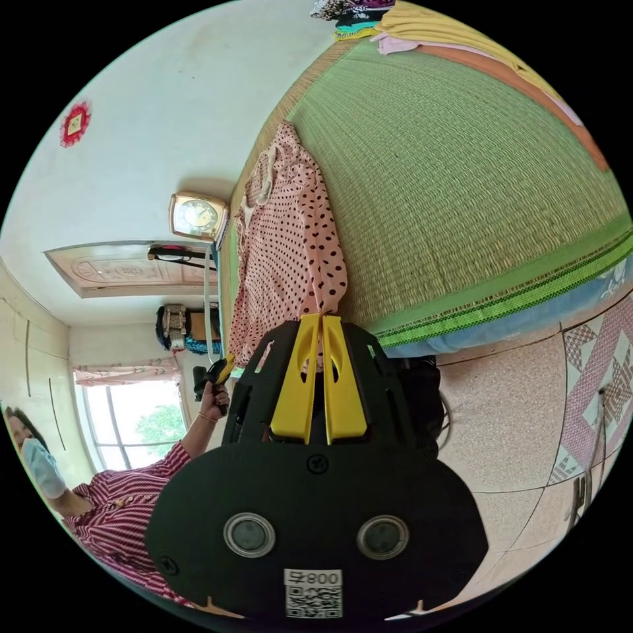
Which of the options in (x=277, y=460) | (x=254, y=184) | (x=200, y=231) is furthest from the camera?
(x=200, y=231)

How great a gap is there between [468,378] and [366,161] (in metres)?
0.693

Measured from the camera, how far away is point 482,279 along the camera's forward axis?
11.1cm

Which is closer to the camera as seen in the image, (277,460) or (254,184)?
(277,460)

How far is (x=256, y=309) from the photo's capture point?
49.4 centimetres

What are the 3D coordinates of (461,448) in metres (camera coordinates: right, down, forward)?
(0.547, 0.492, 0.497)

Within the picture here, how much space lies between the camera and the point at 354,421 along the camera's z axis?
6.3 cm

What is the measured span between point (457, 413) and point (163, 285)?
2.834 m

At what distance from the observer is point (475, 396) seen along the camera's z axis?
19.13 inches

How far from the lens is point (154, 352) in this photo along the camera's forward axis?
235.5 cm

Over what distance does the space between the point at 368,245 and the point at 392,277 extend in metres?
0.055

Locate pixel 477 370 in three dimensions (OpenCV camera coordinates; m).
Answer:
(0.533, 0.168, 0.488)

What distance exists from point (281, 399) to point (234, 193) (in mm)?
1224

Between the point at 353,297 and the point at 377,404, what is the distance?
166mm

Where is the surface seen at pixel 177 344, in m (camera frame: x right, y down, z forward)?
(-2.021, 0.326, 2.180)

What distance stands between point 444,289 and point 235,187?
121.4cm

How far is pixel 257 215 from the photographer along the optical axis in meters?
0.523

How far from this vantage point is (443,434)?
0.567 metres

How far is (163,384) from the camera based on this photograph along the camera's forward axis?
7.952ft

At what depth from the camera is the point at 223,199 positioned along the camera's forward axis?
92.6cm

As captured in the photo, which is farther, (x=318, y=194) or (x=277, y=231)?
(x=277, y=231)

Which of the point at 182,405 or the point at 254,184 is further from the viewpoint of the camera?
the point at 182,405

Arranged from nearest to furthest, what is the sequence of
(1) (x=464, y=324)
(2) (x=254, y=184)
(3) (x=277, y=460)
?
1. (3) (x=277, y=460)
2. (1) (x=464, y=324)
3. (2) (x=254, y=184)
